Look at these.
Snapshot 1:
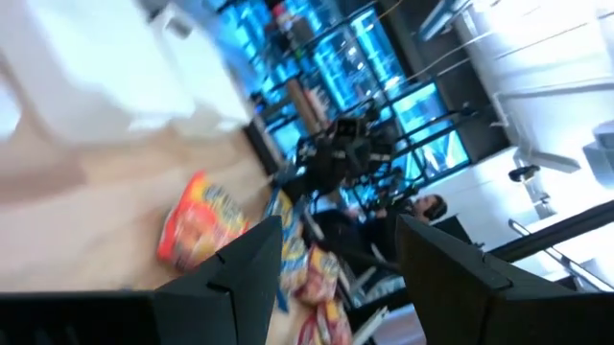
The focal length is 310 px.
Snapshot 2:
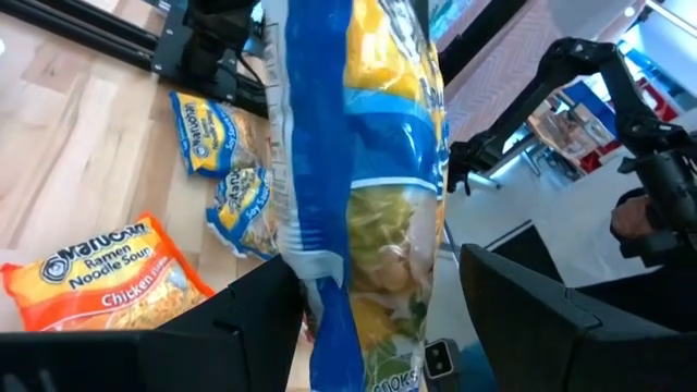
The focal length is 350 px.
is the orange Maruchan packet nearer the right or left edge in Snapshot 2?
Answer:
Left
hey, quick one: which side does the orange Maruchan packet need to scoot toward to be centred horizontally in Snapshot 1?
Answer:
Right
